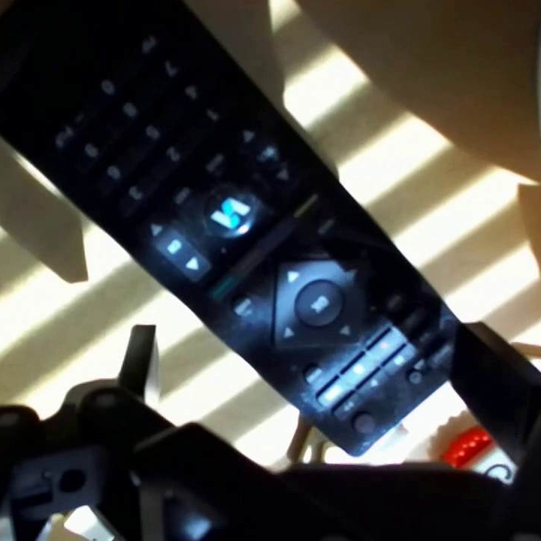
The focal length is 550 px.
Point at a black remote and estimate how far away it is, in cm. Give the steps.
Position in the image: (103, 81)
Edge pixels: (152, 275), (289, 126)
Size in the image = √((289 - 152)² + (275 - 126)²) = 202 px
Actual size ≈ 5.8 cm
Distance = focal length · actual size / size in the image = 550 · 5.8 / 202 = 15.8 cm
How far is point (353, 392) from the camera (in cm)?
17.8
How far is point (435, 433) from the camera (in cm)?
21.1
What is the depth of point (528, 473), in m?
0.085
